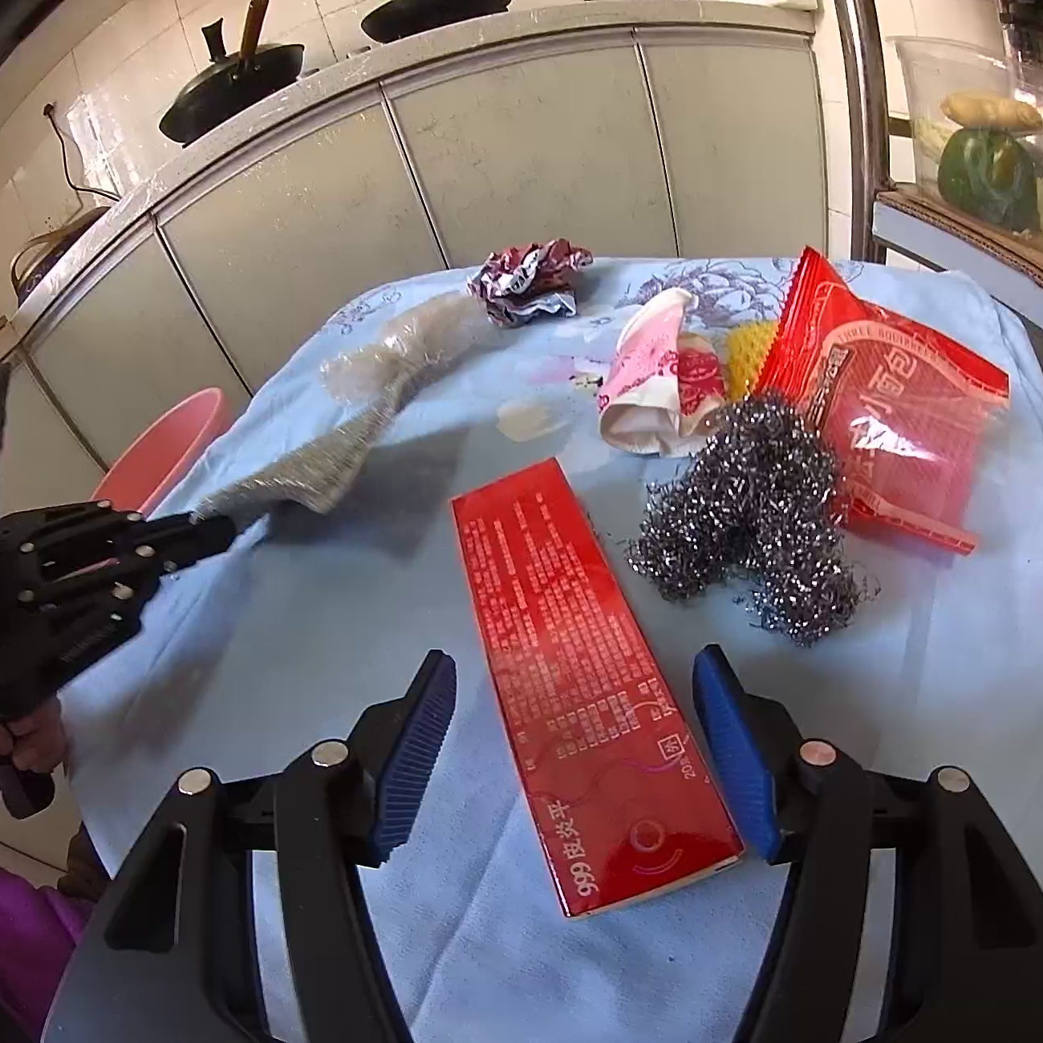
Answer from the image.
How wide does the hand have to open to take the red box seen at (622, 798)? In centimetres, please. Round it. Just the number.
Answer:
4
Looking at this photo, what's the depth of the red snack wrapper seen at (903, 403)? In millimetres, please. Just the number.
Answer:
116
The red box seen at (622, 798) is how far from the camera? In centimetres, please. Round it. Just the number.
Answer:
9
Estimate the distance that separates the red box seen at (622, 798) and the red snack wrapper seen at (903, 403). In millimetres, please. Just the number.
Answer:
128
